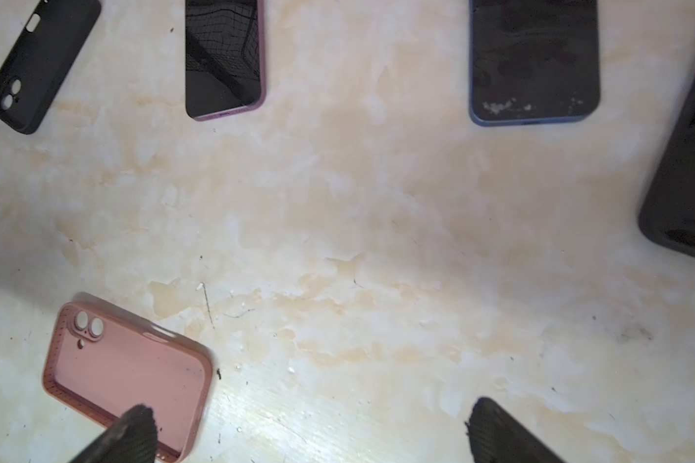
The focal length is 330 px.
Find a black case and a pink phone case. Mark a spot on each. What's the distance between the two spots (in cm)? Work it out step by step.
Black case: at (44, 52), depth ~ 34.2 cm
Pink phone case: at (120, 369), depth ~ 26.9 cm
Gap in the image plane ~ 30.3 cm
Depth gap = 34.2 - 26.9 = 7.3 cm
Total distance = sqrt(gap in the image plane**2 + depth gap**2) = sqrt(30.3**2 + 7.3**2) = 31.2 cm
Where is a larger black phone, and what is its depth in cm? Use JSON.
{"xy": [692, 203], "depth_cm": 17.6}
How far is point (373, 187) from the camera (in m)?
0.23
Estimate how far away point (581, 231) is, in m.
0.19
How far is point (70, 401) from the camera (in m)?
0.27
